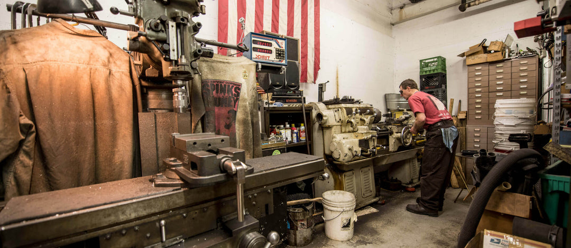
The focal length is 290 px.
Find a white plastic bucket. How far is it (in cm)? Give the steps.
Location: (339, 214)
Edges: (337, 190), (340, 240)
Size in the image = √((340 − 337)² + (240 − 190)²) = 50 px
Real size ≈ 36.6 cm
Distance from the camera = focal length × real size ÷ size in the image = 290 × 36.6 ÷ 50 = 212.3 cm
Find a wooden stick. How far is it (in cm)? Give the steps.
Location: (303, 201)
Edges: (287, 203), (322, 198)
Size in the image = √((322 − 287)² + (203 − 198)²) = 35 px
Real size ≈ 25.5 cm
Distance from the camera = focal length × real size ÷ size in the image = 290 × 25.5 ÷ 35 = 211.3 cm
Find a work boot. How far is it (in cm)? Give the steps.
Location: (421, 210)
Edges: (406, 206), (437, 214)
Size in the image = √((437 − 406)² + (214 − 206)²) = 32 px
Real size ≈ 27.8 cm
Distance from the camera = focal length × real size ÷ size in the image = 290 × 27.8 ÷ 32 = 251.9 cm
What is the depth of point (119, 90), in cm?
141.6
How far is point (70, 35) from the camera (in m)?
1.33
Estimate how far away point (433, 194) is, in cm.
243.8
